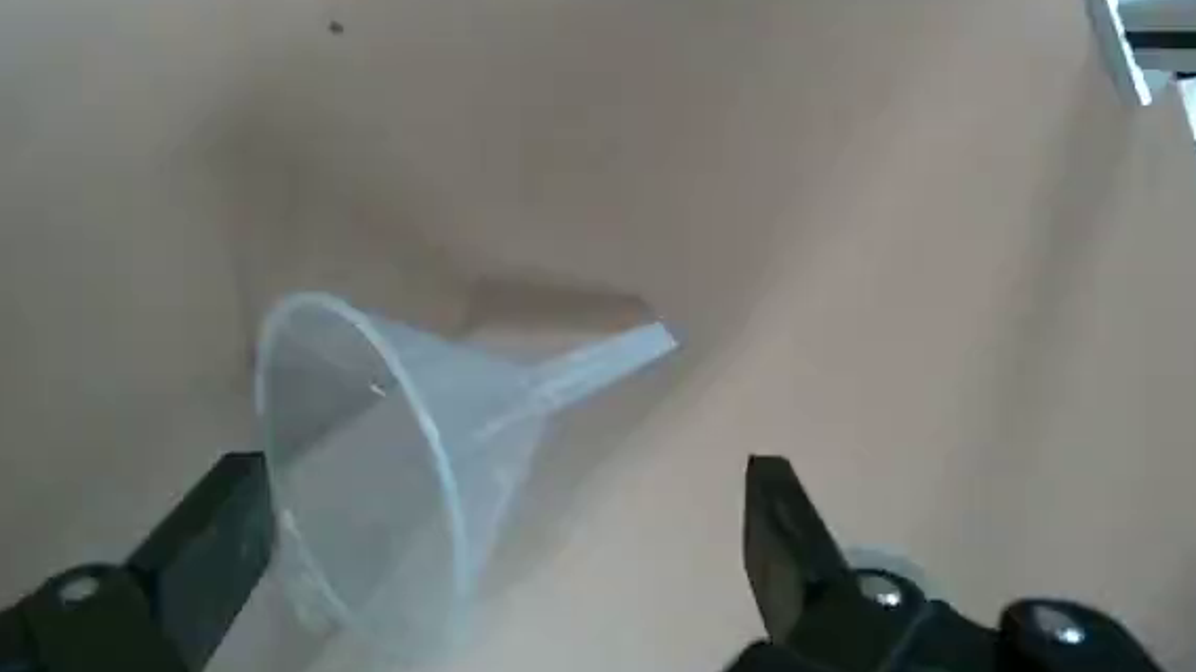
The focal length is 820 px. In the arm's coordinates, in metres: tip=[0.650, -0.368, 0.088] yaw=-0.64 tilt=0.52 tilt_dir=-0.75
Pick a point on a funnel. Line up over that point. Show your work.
Funnel: at (401, 432)
Where the gripper would land: (385, 352)
Gap right in the image: about 0.006 m
Gap up in the image: about -0.029 m
Image right, in the arm's axes = (cos(yaw), sin(yaw)) = (cos(-0.64), sin(-0.64)) = (0.802, -0.597)
Image up, in the arm's axes = (-sin(yaw), cos(yaw)) = (0.597, 0.802)
Move = gap right * image right + gap up * image up = 0.006 * (0.802, -0.597) + (-0.029) * (0.597, 0.802) = (-0.013, -0.027) m
Target = tip + move = (0.650, -0.368) + (-0.013, -0.027) = (0.637, -0.395) m
Distance to move = sqrt((-0.013)^2 + (-0.027)^2) = 0.030 m
Already lined up (within 0.02 m)? 0.030 >= 0.02, so no
